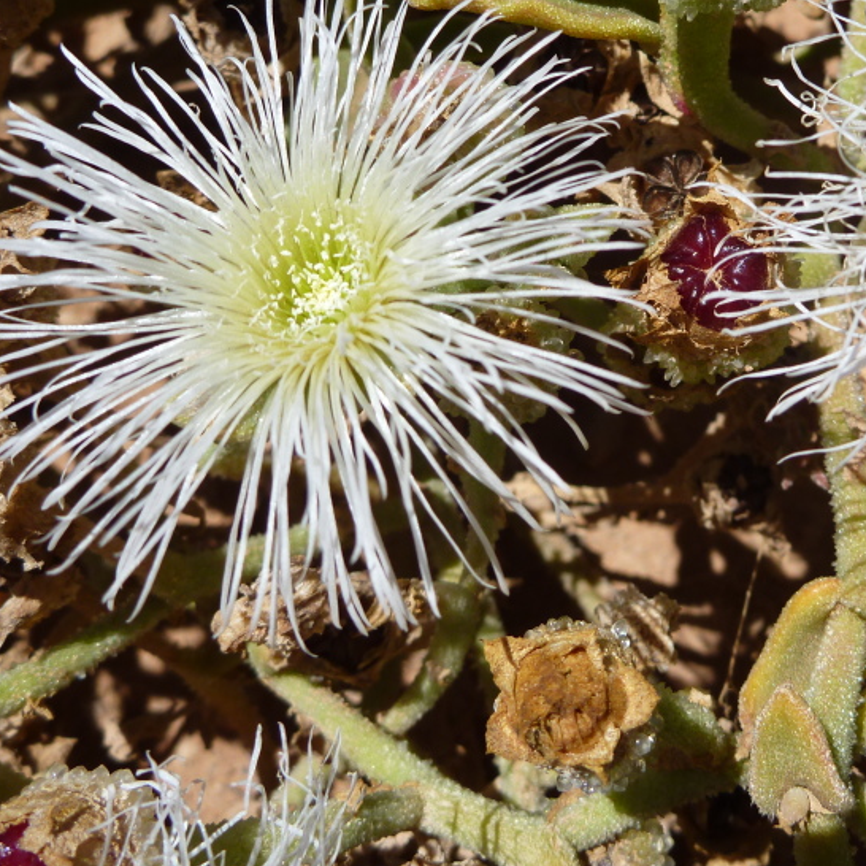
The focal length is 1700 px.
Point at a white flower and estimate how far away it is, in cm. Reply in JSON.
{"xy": [305, 292], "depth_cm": 8.0}
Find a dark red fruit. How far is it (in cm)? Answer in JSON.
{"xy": [712, 270], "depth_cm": 7.5}
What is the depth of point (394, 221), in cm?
7.9
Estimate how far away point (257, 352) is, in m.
0.077
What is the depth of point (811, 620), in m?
0.081
